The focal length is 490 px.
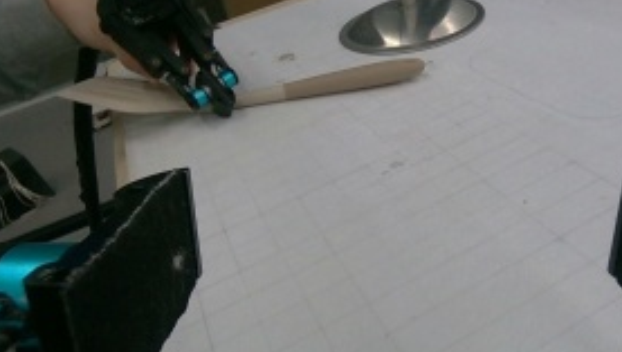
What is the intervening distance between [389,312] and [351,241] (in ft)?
0.172

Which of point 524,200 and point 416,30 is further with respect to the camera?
point 416,30

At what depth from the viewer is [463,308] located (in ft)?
0.673

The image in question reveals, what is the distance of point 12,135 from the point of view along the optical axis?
252.1cm

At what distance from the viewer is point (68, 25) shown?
432 millimetres

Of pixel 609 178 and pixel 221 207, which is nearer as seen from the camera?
pixel 609 178

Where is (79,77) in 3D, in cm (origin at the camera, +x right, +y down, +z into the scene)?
(-21.8, -9.4, 48.0)

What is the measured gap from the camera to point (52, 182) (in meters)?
1.994

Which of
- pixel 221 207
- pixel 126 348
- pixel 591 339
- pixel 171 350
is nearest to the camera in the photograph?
pixel 126 348

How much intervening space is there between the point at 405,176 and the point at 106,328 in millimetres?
241

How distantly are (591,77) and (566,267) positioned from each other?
0.185m

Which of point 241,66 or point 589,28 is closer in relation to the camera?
point 589,28

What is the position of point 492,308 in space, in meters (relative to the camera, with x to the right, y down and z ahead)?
(0.077, 0.056, 0.201)

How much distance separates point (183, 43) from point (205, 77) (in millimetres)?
40

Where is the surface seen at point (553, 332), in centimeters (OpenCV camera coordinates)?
(9.5, 6.2, 18.5)

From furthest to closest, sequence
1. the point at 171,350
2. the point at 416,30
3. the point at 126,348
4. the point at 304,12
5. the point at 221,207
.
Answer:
the point at 304,12
the point at 416,30
the point at 221,207
the point at 171,350
the point at 126,348

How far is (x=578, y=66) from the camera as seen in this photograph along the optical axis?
346 mm

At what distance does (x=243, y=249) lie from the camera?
0.274 metres

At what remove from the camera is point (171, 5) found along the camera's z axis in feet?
1.304

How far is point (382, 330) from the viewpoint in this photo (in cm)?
20.7

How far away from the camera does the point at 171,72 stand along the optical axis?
39.6 cm

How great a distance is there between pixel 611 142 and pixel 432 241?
12.7 cm

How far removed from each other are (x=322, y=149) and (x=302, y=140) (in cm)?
2.3
